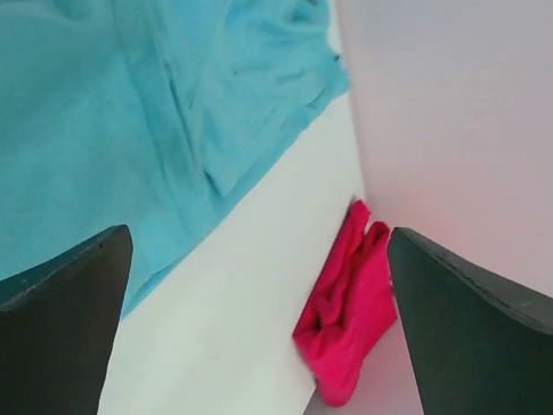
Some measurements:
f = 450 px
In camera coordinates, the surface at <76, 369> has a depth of 10.0 centimetres.
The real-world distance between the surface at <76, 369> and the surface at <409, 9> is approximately 42.8 centimetres.
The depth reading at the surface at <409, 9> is 42.4 centimetres.
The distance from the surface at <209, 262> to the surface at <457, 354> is 28.6 centimetres.
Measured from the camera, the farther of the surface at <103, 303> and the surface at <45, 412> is the surface at <103, 303>.
